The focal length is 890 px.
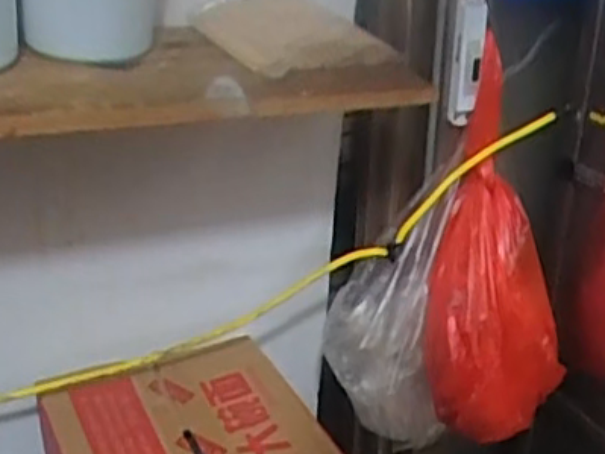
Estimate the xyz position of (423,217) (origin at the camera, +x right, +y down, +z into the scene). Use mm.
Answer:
(132, -10, 956)

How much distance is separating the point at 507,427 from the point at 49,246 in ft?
1.690

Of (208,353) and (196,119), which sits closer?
(196,119)

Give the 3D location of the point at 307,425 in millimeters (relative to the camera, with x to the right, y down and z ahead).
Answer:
(5, 201, 897)

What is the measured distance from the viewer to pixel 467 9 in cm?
92.5

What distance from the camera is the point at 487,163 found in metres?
0.960

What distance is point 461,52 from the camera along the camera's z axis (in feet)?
3.018

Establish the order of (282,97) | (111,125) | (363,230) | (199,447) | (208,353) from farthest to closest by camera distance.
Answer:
(363,230)
(208,353)
(199,447)
(282,97)
(111,125)

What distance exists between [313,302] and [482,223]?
0.250 meters

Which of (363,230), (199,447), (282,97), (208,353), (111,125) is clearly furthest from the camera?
(363,230)

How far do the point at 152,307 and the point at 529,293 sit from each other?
17.05 inches

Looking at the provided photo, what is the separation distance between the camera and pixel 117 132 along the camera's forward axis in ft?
2.221

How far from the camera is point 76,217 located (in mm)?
847

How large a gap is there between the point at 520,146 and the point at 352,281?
240 mm

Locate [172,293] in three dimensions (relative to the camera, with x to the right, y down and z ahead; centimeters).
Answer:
(-15.1, 7.8, 103.7)

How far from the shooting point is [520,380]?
94.9cm

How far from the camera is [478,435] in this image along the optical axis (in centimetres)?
93.0

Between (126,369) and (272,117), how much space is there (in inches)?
13.53

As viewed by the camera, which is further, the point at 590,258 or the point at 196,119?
the point at 590,258

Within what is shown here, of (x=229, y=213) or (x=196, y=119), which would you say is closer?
(x=196, y=119)

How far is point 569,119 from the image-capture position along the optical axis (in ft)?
3.269

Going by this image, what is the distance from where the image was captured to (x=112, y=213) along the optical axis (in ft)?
2.796

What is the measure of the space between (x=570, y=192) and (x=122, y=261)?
1.688 feet
